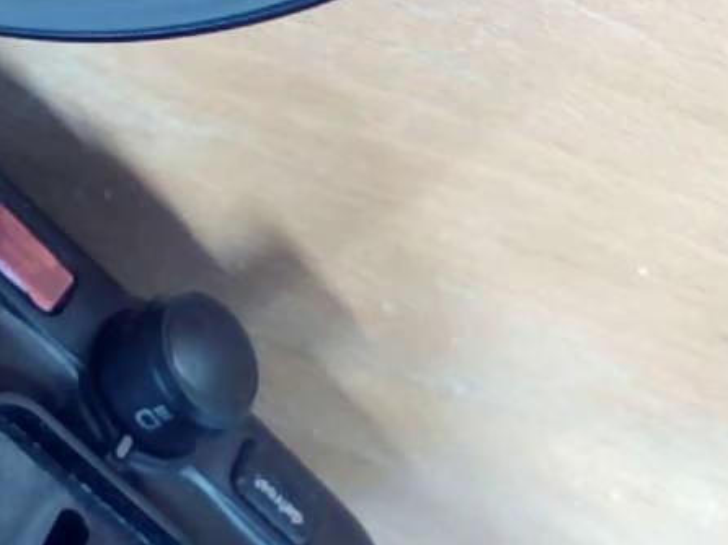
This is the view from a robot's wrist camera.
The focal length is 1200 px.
Would the right arm have the shorter reach to the knob, if arms stood at the photo's left and right edges?
no

Stitching this image onto the right end of a panorama, would the knob sit nearer the stitch line than the far edge?
yes

